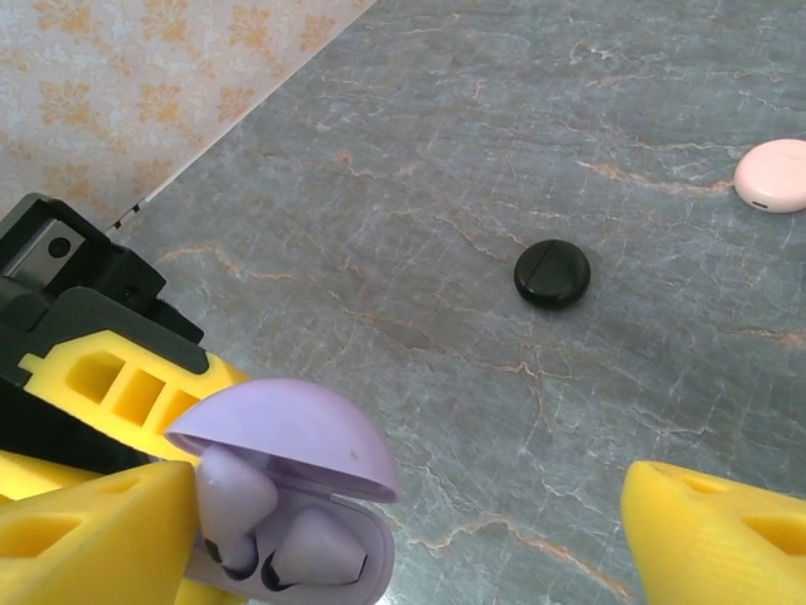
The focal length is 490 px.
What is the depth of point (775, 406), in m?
0.26
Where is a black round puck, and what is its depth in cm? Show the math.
Location: (552, 271)
Edges: (527, 300), (578, 248)
Apparent span = sqrt((578 - 527)**2 + (300 - 248)**2) = 73 px
True span ~ 4.8 cm
Distance = focal length * true span / apparent span = 490 * 4.8 / 73 = 32.2 cm
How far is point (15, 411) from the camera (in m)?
0.12
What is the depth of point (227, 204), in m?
0.51
